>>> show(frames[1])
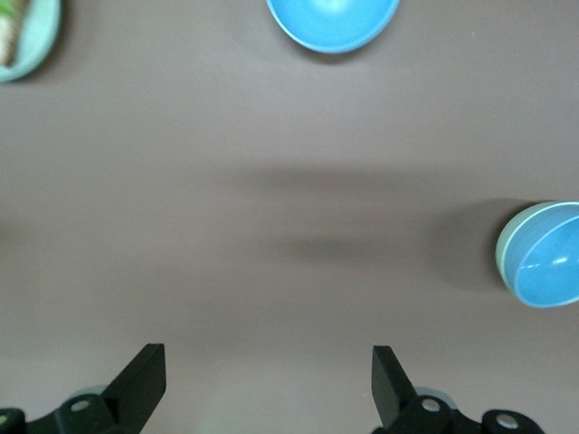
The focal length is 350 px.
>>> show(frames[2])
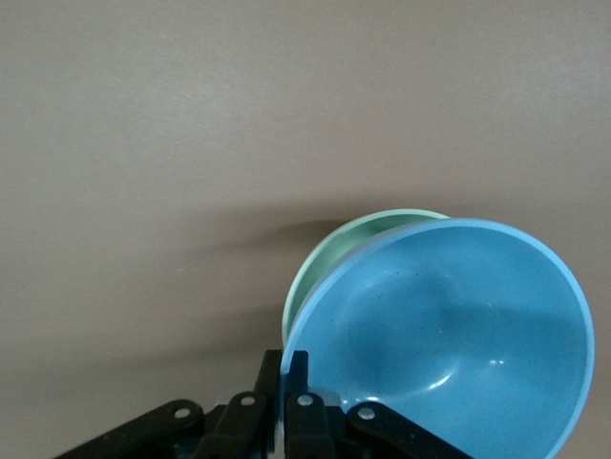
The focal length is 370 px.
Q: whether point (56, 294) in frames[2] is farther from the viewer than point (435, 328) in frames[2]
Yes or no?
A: yes
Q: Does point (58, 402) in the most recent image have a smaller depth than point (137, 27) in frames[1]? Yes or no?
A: yes
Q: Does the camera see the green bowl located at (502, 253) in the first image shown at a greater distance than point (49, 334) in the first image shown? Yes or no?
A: no
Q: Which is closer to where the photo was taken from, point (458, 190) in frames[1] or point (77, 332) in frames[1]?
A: point (458, 190) in frames[1]
